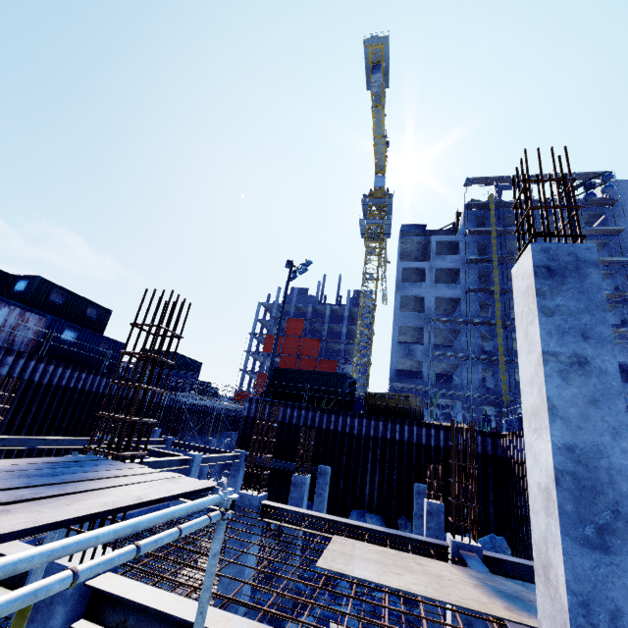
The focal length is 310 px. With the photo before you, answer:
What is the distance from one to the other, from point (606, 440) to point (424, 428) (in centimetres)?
1745

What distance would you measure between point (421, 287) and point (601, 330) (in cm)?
3735

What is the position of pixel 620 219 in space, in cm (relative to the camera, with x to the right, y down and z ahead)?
(3571, -1103, 3656)

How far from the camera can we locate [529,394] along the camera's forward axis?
3287 mm

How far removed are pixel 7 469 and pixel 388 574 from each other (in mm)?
4959

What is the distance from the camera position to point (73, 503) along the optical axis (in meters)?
1.55

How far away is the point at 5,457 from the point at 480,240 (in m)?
46.1

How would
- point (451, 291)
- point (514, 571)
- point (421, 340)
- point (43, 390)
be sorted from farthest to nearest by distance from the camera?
point (421, 340)
point (451, 291)
point (43, 390)
point (514, 571)

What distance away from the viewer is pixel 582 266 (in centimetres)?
329

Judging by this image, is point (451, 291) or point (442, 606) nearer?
point (442, 606)

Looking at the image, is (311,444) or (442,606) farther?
(311,444)

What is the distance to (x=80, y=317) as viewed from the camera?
23.4m

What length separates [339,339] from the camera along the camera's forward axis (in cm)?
6819

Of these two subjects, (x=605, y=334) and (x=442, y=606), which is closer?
(x=605, y=334)

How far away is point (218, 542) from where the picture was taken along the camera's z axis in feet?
7.67

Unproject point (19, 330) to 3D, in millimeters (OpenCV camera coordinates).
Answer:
(-16346, 898, 17406)

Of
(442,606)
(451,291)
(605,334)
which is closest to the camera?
(605,334)

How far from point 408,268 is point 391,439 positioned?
2735 centimetres

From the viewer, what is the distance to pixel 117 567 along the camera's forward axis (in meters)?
3.71

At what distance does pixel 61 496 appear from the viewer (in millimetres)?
1683

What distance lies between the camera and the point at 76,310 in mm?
22984

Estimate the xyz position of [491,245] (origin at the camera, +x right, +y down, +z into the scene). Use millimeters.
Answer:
(20835, -8022, 36938)

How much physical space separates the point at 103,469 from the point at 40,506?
1011 mm
